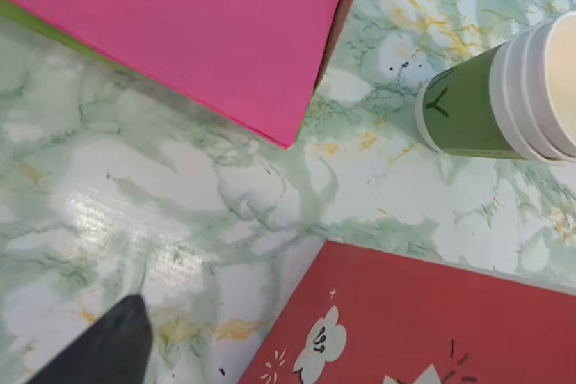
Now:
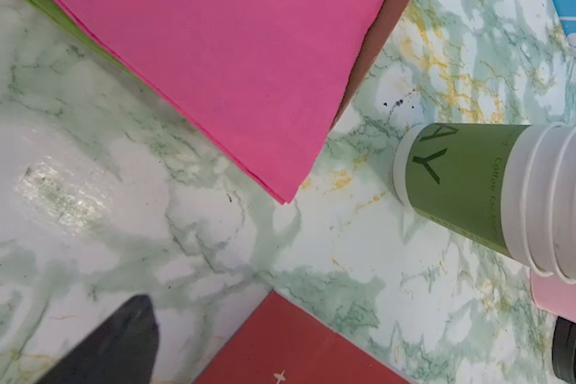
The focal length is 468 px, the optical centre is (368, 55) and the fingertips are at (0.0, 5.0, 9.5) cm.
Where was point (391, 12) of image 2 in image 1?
out of view
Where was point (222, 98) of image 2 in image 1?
[211, 78]
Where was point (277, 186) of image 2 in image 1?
[277, 134]
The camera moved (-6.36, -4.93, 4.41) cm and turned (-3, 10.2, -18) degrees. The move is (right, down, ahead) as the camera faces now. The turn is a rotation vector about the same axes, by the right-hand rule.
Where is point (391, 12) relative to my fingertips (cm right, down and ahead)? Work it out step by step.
In image 1: out of view, so can't triangulate
Depth by eye ≈ 27.6 cm
Right of the camera = (x − centre x) × depth / focal length = (391 − 368) × 27.6 / 468 = 1.4 cm
Down from the camera = (y − centre y) × depth / focal length = (12 − 55) × 27.6 / 468 = -2.5 cm
From the fingertips = (right, down, depth) − fingertips = (1.4, -2.5, 27.6) − (0.0, 5.0, 9.5) = (1.4, -7.5, 18.1) cm
Between the fingers? no
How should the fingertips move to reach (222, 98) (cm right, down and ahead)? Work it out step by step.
In image 1: (211, 78)
Lens distortion: small
Corrected for the turn = (211, 78) rotated by (3, -10.2, 18) degrees = (117, -13)
Shift in y = -13 − 98 = -111 px
Pixels from centre = -13 − 55 = -68 px
Depth = (focal length × move down − pixels from centre × move ahead) / shift = (468 × (-4.93) − (-68) × 4.41) / (-111) = (-2307.24 − (-299.88)) / (-111) = -2007.36 / (-111) = 18.1 cm
Right of the camera = (x − centre x) × depth / focal length = (222 − 368) × 18.1 / 468 = -5.6 cm
Down from the camera = (y − centre y) × depth / focal length = (98 − 55) × 18.1 / 468 = 1.7 cm
From the fingertips = (right, down, depth) − fingertips = (-5.6, 1.7, 18.1) − (0.0, 5.0, 9.5) = (-5.6, -3.3, 8.6) cm
Between the fingers? no
